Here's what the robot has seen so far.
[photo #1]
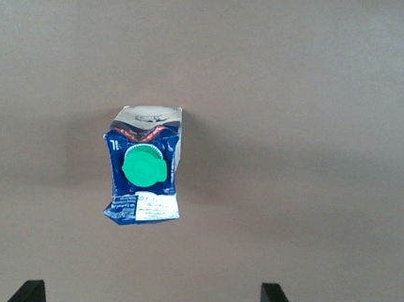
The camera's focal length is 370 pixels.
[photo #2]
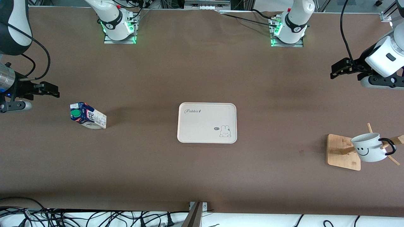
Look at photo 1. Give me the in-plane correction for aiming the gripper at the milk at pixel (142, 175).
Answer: 2.0 cm left, 2.9 cm up
